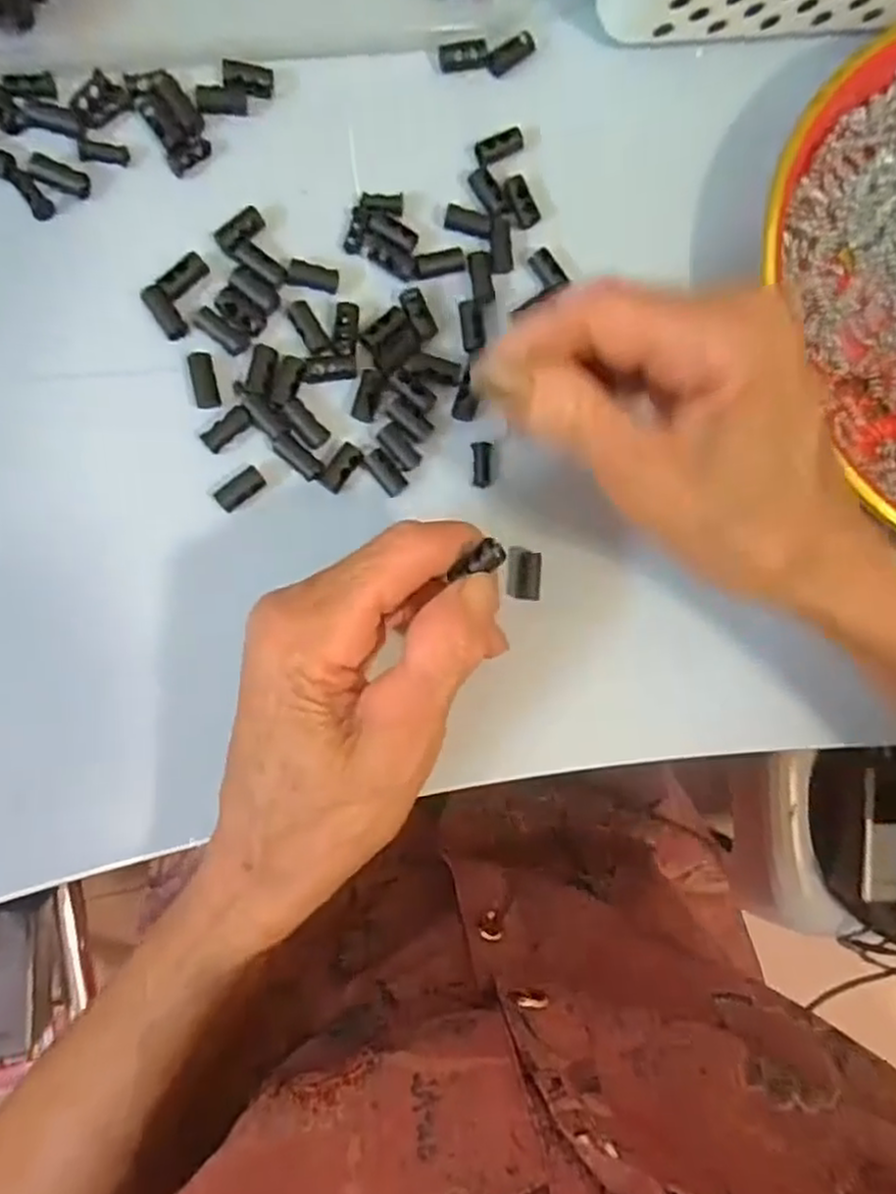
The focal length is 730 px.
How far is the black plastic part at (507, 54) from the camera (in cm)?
28.5
